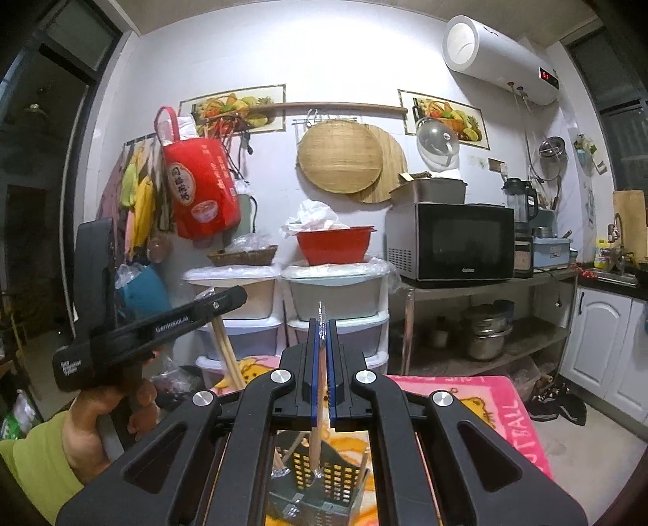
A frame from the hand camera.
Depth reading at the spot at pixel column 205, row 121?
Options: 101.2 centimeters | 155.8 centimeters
101.2 centimeters
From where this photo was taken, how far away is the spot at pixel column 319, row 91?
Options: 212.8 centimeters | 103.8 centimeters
103.8 centimeters
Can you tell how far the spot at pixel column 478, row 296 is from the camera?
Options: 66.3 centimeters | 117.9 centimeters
117.9 centimeters
